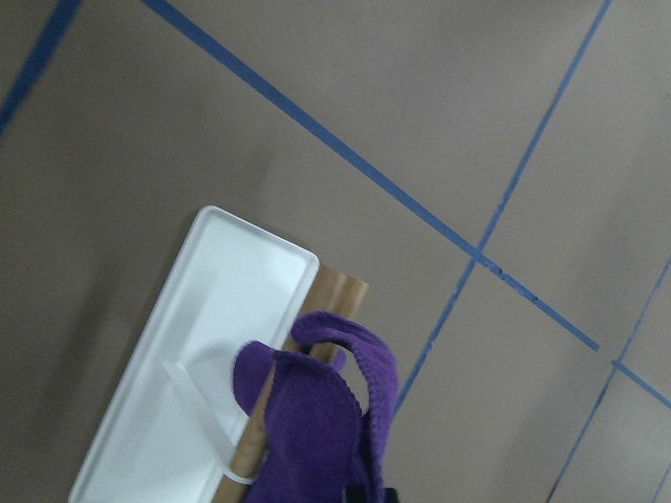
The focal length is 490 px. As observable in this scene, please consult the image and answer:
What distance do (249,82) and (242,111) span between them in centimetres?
2.1

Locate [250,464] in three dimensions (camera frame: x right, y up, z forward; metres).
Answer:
(-0.041, -0.100, 0.232)

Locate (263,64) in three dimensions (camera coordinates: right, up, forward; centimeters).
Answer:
(-5.1, 13.5, 34.6)

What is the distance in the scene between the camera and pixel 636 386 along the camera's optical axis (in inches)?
31.63

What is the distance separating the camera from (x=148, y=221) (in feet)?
1.09

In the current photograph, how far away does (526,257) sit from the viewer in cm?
56.1

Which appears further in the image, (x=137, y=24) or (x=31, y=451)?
(x=31, y=451)

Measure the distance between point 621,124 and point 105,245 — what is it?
58.8 cm

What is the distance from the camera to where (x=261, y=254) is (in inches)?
14.98

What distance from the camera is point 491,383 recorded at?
585mm

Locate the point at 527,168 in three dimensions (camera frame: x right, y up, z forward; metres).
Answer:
(0.206, 0.093, 0.523)

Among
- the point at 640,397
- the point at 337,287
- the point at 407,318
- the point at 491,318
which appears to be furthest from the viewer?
the point at 640,397

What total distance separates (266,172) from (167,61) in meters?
0.10

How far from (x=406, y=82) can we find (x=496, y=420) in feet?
1.41

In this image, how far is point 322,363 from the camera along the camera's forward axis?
214 millimetres

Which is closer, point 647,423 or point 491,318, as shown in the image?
point 491,318

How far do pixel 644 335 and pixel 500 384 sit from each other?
13.33 inches

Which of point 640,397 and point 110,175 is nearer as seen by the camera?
point 110,175

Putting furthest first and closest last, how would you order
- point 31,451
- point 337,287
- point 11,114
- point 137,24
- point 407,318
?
point 407,318 → point 31,451 → point 137,24 → point 11,114 → point 337,287

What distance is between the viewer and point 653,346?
0.80m

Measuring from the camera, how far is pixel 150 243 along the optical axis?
33.6 cm

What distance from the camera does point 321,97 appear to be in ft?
1.23

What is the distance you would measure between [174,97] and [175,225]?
86 mm
